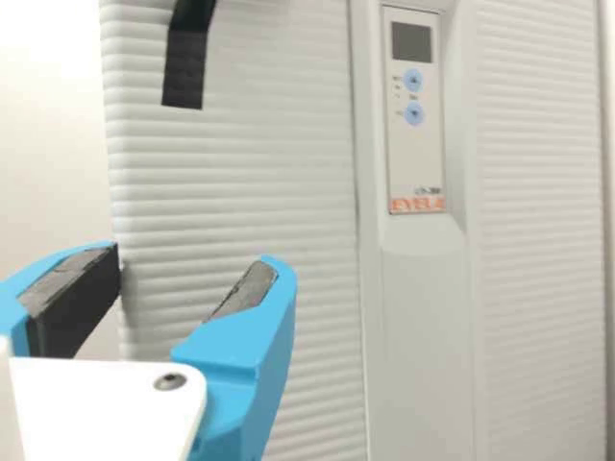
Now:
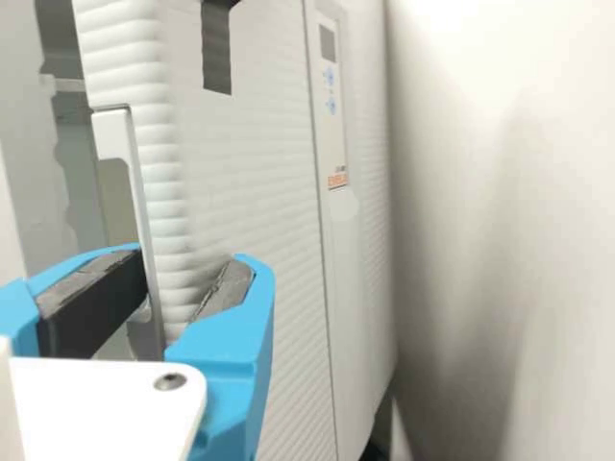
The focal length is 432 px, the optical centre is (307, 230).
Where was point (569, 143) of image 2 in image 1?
out of view
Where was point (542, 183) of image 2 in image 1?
out of view
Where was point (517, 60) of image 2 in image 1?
out of view
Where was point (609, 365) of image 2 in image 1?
out of view
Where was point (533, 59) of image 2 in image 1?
out of view
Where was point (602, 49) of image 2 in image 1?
out of view
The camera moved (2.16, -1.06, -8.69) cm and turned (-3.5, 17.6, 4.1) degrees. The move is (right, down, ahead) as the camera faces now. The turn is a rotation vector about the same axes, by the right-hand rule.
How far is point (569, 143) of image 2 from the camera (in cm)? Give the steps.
In image 1: out of view, so can't triangulate
Depth ≈ 32.2 cm
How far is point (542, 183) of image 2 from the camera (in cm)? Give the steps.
In image 1: out of view, so can't triangulate
Depth ≈ 33.7 cm
